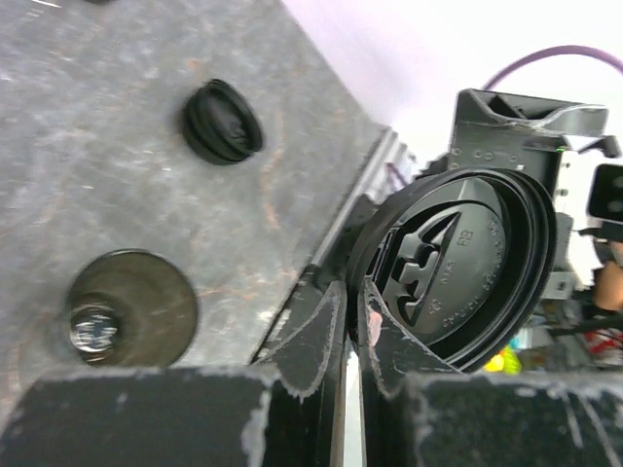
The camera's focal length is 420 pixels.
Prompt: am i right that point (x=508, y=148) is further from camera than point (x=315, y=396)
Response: Yes

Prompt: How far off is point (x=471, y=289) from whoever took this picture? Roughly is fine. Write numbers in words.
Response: Seventeen centimetres

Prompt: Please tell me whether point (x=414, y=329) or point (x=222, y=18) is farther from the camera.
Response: Point (x=222, y=18)

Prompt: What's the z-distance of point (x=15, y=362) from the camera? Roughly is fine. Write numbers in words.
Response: Thirty-two centimetres

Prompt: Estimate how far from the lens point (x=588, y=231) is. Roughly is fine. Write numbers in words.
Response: Thirty centimetres

